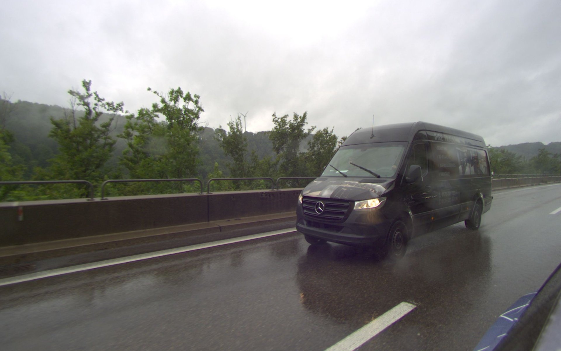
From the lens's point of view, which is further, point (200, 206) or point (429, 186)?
point (200, 206)

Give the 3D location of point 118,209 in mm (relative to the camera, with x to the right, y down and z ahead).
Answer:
(-3432, 771, 6276)

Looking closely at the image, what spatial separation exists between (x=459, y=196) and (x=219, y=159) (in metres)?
13.0

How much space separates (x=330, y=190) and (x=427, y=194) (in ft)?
6.78

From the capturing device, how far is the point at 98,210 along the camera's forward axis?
5983 mm

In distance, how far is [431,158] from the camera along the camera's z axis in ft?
19.1

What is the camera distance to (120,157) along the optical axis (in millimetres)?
20453

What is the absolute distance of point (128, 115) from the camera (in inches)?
817

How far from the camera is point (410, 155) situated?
540cm

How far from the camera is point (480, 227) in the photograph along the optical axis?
25.3ft

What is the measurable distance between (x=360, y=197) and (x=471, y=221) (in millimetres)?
4770

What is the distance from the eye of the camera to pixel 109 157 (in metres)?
18.2

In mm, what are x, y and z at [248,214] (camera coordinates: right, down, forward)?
(-827, 1197, 8489)

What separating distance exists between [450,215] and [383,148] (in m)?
2.05

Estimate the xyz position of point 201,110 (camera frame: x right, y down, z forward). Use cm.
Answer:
(-570, -446, 2193)

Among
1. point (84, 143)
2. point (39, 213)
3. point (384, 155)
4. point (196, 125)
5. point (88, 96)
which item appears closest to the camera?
point (39, 213)

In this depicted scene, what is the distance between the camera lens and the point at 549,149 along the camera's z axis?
73.2 meters

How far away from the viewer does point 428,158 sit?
5.98 meters

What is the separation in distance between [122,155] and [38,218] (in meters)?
14.4

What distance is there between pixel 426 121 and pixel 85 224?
7.24 metres

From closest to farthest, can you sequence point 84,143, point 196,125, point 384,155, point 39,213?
point 39,213
point 384,155
point 84,143
point 196,125

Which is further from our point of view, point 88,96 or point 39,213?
point 88,96

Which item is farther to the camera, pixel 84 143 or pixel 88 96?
pixel 88 96
